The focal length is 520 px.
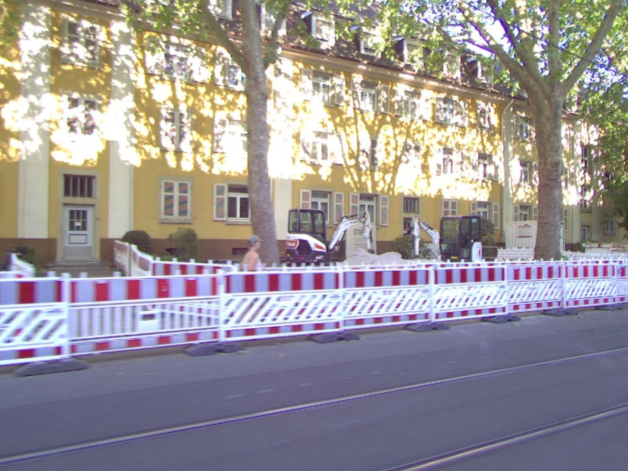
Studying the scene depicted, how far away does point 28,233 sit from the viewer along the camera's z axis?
61.4ft

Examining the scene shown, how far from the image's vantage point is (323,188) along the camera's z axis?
86.1 ft

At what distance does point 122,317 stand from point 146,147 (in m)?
16.0

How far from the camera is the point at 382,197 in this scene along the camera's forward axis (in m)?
28.2

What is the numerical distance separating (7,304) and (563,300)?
1096 cm

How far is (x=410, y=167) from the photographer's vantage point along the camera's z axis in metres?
29.4

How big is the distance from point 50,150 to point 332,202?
519 inches

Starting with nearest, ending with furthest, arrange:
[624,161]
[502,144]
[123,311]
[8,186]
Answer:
[123,311] → [8,186] → [502,144] → [624,161]

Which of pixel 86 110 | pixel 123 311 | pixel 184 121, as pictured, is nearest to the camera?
pixel 123 311

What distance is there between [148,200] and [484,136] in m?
21.5

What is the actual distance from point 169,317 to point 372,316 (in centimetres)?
353

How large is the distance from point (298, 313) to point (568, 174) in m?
34.8

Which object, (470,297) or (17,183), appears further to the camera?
(17,183)

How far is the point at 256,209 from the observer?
37.4 feet

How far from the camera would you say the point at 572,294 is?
39.8ft

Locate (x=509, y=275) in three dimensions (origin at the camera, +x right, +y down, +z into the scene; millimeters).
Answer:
(4005, 783, 10898)

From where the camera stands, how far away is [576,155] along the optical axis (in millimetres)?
39008

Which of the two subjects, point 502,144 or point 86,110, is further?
point 502,144

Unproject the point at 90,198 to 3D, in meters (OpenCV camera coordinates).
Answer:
(-8.80, -1.40, 19.98)

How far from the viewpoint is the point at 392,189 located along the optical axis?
28.8 m

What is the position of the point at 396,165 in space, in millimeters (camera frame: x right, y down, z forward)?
(4528, -3736, 28922)

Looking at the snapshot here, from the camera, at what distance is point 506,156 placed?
111 ft

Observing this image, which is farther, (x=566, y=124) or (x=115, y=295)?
(x=566, y=124)
